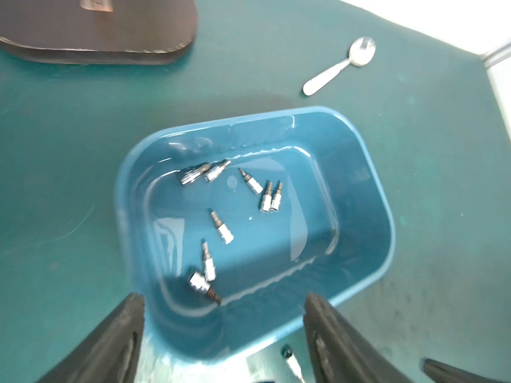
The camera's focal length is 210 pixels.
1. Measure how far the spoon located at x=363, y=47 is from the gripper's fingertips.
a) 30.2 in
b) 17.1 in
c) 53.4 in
b
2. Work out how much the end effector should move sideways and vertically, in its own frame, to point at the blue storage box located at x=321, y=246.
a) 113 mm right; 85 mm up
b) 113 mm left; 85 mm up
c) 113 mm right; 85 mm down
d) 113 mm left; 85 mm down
c
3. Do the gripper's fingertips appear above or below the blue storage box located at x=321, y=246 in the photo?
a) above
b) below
b
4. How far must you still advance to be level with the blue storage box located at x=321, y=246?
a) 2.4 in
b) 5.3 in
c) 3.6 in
b
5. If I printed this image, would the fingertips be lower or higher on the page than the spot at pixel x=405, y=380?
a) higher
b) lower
a
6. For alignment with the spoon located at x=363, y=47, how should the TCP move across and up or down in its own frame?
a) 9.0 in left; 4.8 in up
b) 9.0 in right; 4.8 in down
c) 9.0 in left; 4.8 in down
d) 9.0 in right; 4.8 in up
d
